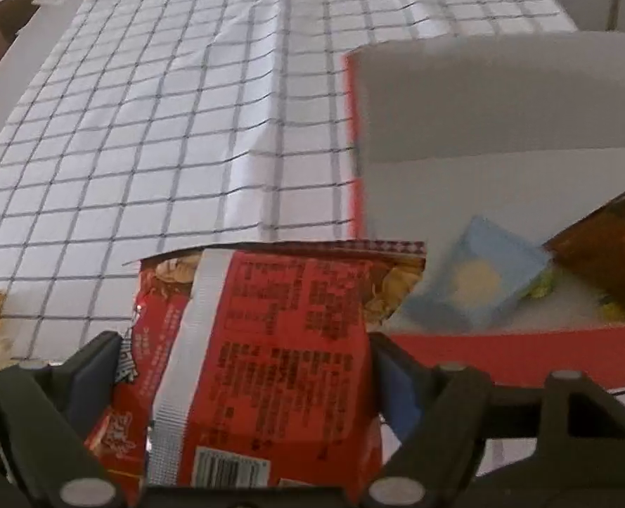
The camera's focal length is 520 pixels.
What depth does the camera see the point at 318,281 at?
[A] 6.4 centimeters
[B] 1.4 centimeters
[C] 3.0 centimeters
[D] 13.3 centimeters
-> D
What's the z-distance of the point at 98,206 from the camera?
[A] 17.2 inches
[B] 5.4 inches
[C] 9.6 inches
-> A
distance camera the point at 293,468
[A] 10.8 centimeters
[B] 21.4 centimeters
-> A
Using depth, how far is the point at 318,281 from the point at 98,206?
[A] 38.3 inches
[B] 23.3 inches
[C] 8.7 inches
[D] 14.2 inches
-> D
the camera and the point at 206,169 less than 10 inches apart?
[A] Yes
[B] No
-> B
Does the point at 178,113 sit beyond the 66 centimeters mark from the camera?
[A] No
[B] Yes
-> A
